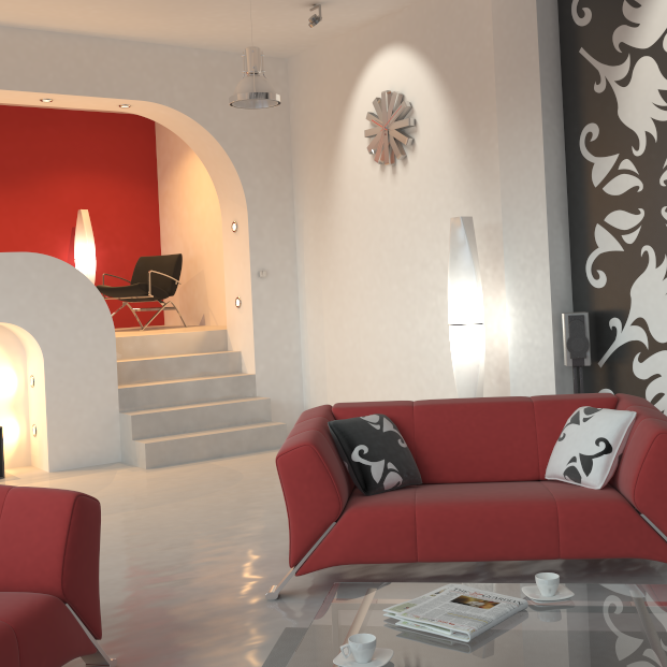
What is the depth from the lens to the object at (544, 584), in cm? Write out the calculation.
Edges: (524, 596), (569, 589)
Real span across the line of sight ≈ 14.9 cm
Span in the image = √((569 - 524)² + (596 - 589)²) = 46 px
Focal length ≈ 950 px
Depth = focal length · real span / span in the image = 950 · 14.9 / 46 = 307.7 cm
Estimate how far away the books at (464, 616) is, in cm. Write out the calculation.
Edges: (383, 613), (526, 602)
Real span across the line of sight ≈ 44.9 cm
Span in the image = √((526 - 383)² + (613 - 602)²) = 143 px
Depth = focal length · real span / span in the image = 950 · 44.9 / 143 = 298.3 cm
